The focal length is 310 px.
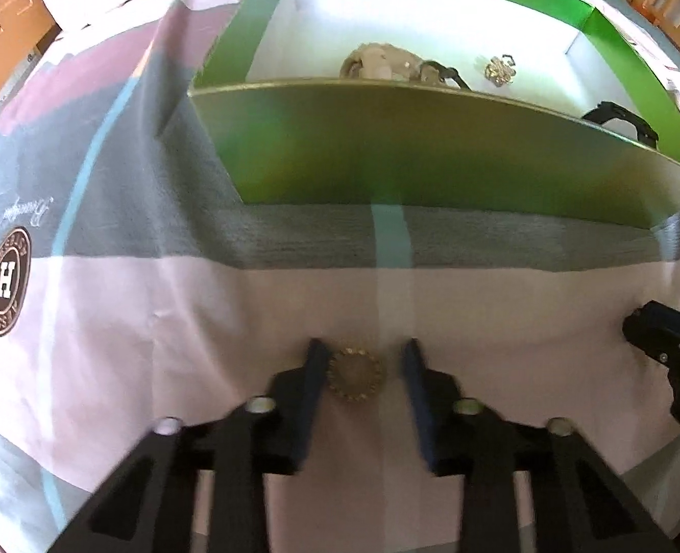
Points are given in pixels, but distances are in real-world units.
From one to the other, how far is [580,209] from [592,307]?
54 mm

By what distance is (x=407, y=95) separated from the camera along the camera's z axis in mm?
77

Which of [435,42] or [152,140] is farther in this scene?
[435,42]

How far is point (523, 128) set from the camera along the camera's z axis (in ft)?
0.274

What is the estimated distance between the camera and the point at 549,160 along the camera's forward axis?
0.097 m

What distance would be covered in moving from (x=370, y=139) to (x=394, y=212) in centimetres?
4.8

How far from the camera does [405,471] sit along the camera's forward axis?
109 mm

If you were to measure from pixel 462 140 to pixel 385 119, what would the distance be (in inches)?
1.11

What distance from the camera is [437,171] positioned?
11.4cm

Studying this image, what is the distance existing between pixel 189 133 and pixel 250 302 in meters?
0.111

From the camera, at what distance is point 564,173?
0.340 feet

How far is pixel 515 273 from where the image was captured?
0.133 meters

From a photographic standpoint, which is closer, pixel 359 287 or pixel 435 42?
pixel 359 287

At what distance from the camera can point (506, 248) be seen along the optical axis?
0.447 ft

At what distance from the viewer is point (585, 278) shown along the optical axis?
132 mm

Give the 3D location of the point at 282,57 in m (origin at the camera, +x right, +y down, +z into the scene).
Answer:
(-0.042, -0.146, 0.171)

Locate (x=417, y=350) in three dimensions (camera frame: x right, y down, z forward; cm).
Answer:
(2.8, 2.7, 11.0)

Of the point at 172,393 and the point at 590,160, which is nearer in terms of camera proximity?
the point at 590,160

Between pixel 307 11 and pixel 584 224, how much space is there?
0.861 feet

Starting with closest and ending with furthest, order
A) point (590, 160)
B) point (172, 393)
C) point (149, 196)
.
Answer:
1. point (590, 160)
2. point (172, 393)
3. point (149, 196)

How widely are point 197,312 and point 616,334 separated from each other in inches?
8.53

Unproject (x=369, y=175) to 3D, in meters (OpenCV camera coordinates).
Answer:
(0.011, -0.040, 0.120)

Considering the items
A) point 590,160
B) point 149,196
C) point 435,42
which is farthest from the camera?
point 435,42
